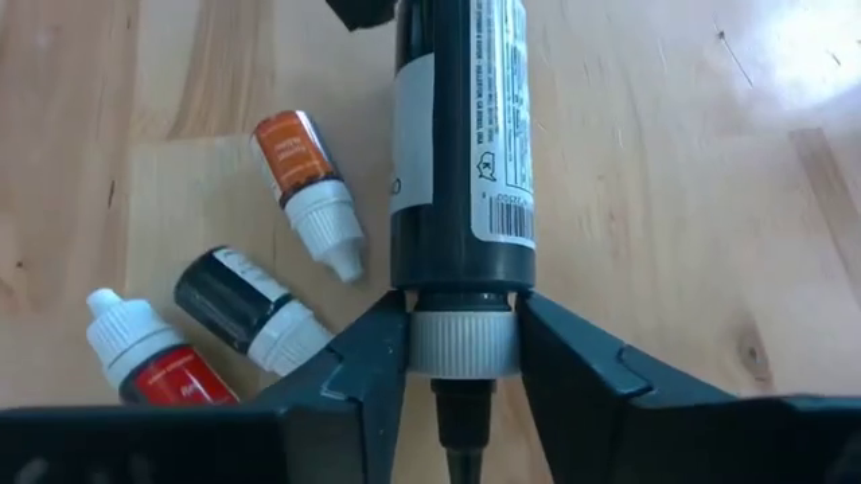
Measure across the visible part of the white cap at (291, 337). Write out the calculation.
True span ≈ 1.6 cm
Edges: (262, 367), (313, 316)
Span in pixels = √((313 - 262)² + (367 - 316)²) = 72 px
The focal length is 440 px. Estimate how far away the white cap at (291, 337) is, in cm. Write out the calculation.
Distance from the camera = focal length × true span / span in pixels = 440 × 1.6 / 72 = 9.8 cm
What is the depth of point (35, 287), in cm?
11.7
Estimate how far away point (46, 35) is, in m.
0.137
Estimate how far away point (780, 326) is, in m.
0.122
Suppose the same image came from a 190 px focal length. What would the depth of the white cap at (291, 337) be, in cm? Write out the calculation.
Distance from the camera = focal length × true span / span in pixels = 190 × 1.6 / 72 = 4.2 cm
